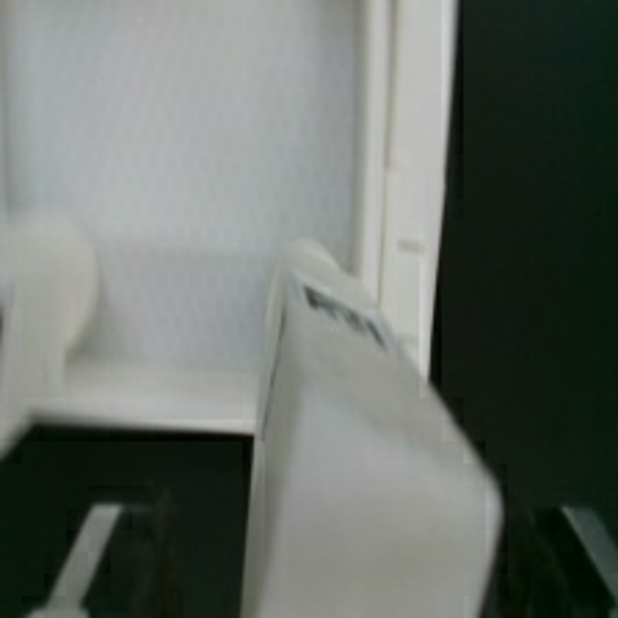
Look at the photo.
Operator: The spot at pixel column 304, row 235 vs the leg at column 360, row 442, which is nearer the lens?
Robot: leg at column 360, row 442
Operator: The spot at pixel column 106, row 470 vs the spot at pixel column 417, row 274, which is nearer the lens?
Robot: spot at pixel column 417, row 274
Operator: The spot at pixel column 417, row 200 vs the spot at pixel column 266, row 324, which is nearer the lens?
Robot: spot at pixel column 417, row 200
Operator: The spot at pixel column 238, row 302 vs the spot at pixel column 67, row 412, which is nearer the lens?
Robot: spot at pixel column 67, row 412
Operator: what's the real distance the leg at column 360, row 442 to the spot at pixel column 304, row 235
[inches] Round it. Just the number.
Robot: 5
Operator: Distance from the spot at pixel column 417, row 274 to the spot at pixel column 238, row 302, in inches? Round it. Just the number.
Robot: 3
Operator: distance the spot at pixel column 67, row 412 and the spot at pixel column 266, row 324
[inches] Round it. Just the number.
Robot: 3
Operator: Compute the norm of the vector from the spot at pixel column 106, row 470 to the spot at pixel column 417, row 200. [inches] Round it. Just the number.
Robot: 6
